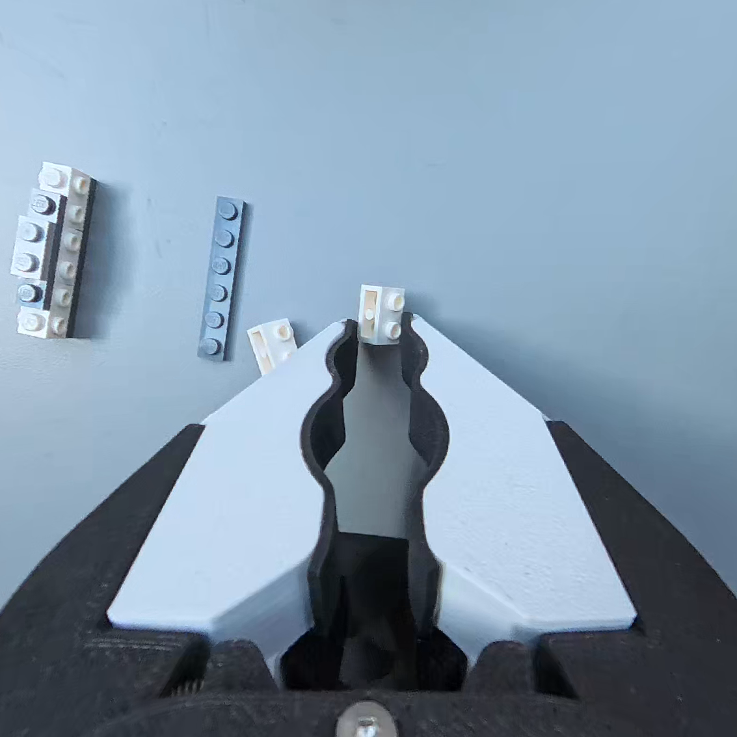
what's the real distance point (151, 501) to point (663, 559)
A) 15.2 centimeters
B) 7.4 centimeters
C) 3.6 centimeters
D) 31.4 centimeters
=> B) 7.4 centimeters
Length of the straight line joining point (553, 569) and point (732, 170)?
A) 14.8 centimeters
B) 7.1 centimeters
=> A) 14.8 centimeters
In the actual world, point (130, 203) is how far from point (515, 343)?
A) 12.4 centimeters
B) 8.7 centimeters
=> A) 12.4 centimeters
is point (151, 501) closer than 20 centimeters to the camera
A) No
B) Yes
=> B) Yes
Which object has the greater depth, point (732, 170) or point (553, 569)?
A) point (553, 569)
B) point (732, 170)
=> B) point (732, 170)
